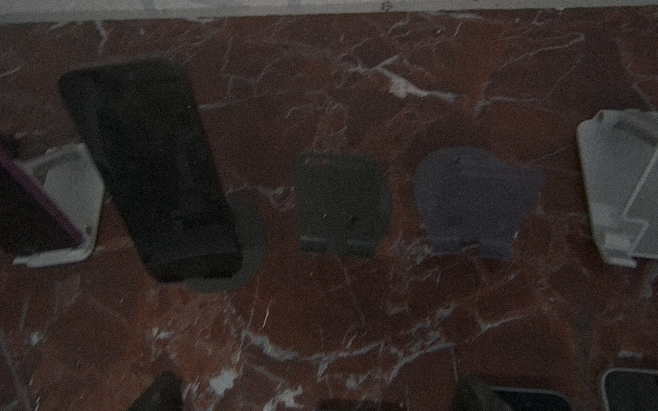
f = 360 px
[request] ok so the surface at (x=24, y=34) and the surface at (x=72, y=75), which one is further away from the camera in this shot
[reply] the surface at (x=24, y=34)
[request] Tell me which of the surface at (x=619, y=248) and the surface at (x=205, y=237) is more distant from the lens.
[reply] the surface at (x=619, y=248)
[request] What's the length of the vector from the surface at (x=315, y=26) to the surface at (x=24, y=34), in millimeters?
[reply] about 399 mm
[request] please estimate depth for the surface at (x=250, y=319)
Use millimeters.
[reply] about 295 mm
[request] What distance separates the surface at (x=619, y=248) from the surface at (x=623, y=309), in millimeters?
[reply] about 41 mm
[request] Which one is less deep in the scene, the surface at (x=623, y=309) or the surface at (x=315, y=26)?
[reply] the surface at (x=623, y=309)
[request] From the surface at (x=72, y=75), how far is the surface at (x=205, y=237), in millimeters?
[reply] about 113 mm
